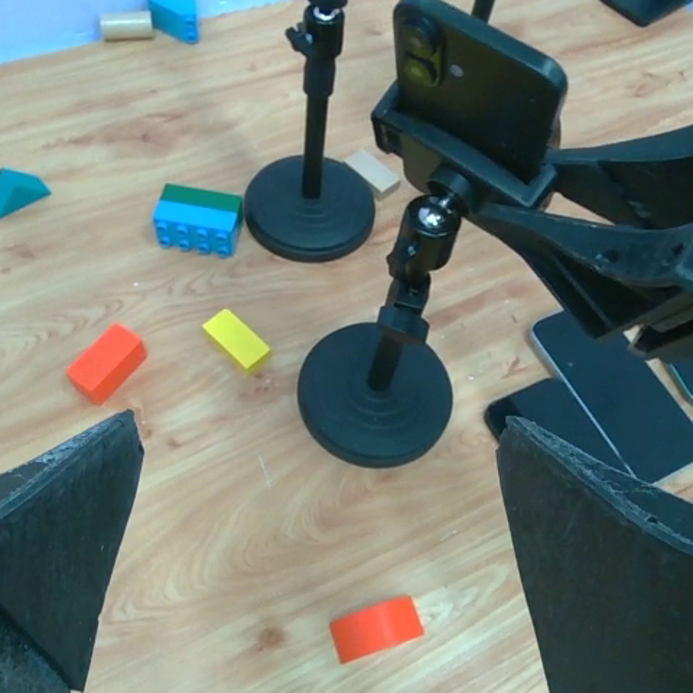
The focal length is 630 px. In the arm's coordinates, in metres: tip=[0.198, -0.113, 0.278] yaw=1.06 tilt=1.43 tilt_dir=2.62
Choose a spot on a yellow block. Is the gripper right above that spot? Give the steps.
Yellow block: pixel (243, 345)
Going straight down, the gripper lands at: (294, 609)
Gap right in the picture ≈ -0.043 m
Gap up in the picture ≈ 0.177 m
Picture right, in the arm's axes = (cos(yaw), sin(yaw)) = (cos(1.06), sin(1.06)) = (0.489, 0.872)
Picture up, in the arm's axes = (-sin(yaw), cos(yaw)) = (-0.872, 0.489)
Move = gap right · picture right + gap up · picture up = -0.043 · (0.489, 0.872) + 0.177 · (-0.872, 0.489) = (-0.175, 0.049) m
Goal = tip + move = (0.198, -0.113) + (-0.175, 0.049) = (0.023, -0.064) m
Length of the move = √((-0.175)² + 0.049²) = 0.182 m
Lined up (within 0.02 m)? 0.182 ≥ 0.02, so no
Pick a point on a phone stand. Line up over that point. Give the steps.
Phone stand: pixel (311, 210)
Going straight down, the gripper lands at: (294, 609)
Gap right in the picture ≈ 0.004 m
Gap up in the picture ≈ 0.307 m
Picture right, in the arm's axes = (cos(yaw), sin(yaw)) = (cos(1.06), sin(1.06)) = (0.489, 0.872)
Picture up, in the arm's axes = (-sin(yaw), cos(yaw)) = (-0.872, 0.489)
Move = gap right · picture right + gap up · picture up = 0.004 · (0.489, 0.872) + 0.307 · (-0.872, 0.489) = (-0.266, 0.154) m
Goal = tip + move = (0.198, -0.113) + (-0.266, 0.154) = (-0.068, 0.041) m
Length of the move = √((-0.266)² + 0.154²) = 0.307 m
Already lined up (within 0.02 m)? 0.307 ≥ 0.02, so no
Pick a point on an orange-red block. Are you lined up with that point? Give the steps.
Orange-red block: pixel (116, 354)
Going straight down, the gripper lands at: (294, 609)
Gap right in the picture ≈ -0.128 m
Gap up in the picture ≈ 0.159 m
Picture right, in the arm's axes = (cos(yaw), sin(yaw)) = (cos(1.06), sin(1.06)) = (0.489, 0.872)
Picture up, in the arm's axes = (-sin(yaw), cos(yaw)) = (-0.872, 0.489)
Move = gap right · picture right + gap up · picture up = -0.128 · (0.489, 0.872) + 0.159 · (-0.872, 0.489) = (-0.201, -0.034) m
Goal = tip + move = (0.198, -0.113) + (-0.201, -0.034) = (-0.003, -0.147) m
Length of the move = √((-0.201)² + (-0.034)²) = 0.204 m
Lined up (within 0.02 m)? 0.204 ≥ 0.02, so no
